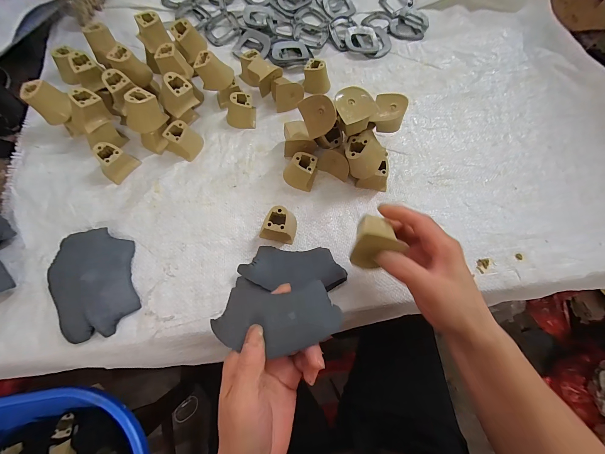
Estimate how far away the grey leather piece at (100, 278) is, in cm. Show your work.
Edge pixels: (86, 231), (86, 340)
True size: about 12.6 cm
Size in pixels = 340 - 231 = 109 px
Focal length: about 260 px
Depth = focal length * true size / size in pixels = 260 * 12.6 / 109 = 30.1 cm
